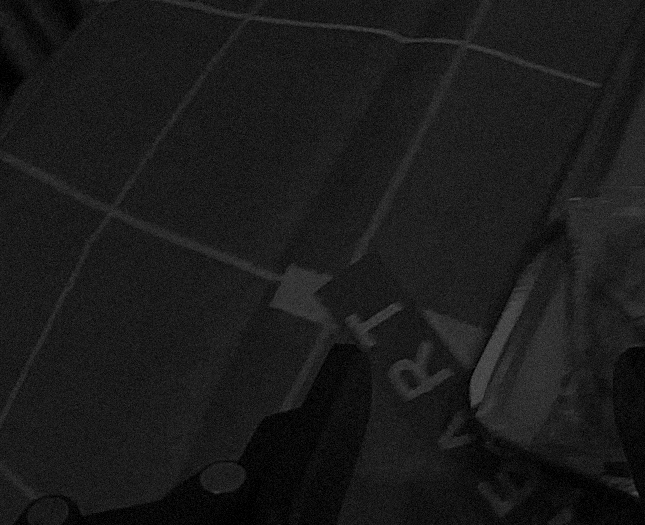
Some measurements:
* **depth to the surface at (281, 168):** 25.7cm
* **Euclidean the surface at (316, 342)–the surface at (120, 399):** 8.5cm
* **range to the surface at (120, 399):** 23.2cm
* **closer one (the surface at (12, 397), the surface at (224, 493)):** The surface at (224, 493)
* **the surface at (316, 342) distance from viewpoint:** 21.6cm
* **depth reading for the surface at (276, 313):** 22.6cm
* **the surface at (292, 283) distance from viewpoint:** 23.0cm
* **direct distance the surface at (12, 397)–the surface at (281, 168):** 15.9cm
